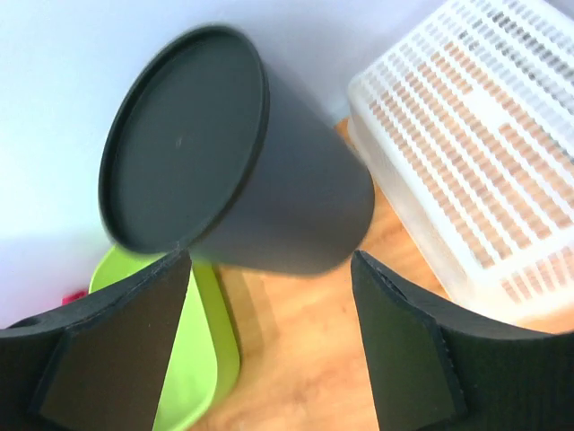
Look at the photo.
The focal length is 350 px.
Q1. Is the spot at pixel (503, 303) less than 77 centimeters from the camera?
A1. Yes.

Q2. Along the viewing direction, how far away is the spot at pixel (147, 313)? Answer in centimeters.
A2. I'd estimate 10.4 centimeters.

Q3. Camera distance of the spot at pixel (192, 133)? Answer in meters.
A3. It's roughly 0.333 meters from the lens.

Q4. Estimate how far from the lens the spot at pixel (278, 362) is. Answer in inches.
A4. About 19.6 inches from the camera.

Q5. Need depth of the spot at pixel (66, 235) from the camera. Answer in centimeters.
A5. 61.6 centimeters, roughly.

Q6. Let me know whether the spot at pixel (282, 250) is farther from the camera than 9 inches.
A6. Yes.

